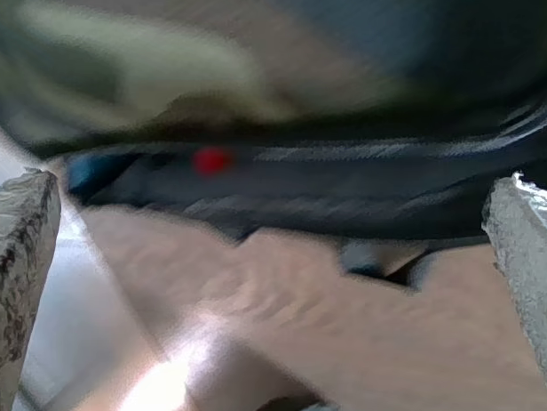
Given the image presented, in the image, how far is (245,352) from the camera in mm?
672

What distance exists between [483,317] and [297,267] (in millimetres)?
164

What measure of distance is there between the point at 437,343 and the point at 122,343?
63.7 centimetres

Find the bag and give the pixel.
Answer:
(276, 40)

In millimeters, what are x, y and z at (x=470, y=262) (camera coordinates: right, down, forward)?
(127, 38, 382)

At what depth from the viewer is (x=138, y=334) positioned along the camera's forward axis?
874 mm

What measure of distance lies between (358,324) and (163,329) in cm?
39.1

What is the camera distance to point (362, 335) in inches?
19.85

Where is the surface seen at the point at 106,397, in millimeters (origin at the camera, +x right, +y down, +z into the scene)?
(-377, 429, 1231)

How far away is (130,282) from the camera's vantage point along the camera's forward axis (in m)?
0.785

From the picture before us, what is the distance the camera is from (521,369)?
1.333 ft

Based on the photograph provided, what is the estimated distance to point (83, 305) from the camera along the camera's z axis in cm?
96.5

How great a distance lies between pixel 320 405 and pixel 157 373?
1.296 feet

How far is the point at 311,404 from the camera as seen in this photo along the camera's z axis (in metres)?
0.620

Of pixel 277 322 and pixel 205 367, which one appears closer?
pixel 277 322

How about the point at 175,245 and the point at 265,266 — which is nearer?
the point at 265,266

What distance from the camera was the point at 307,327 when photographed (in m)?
0.555
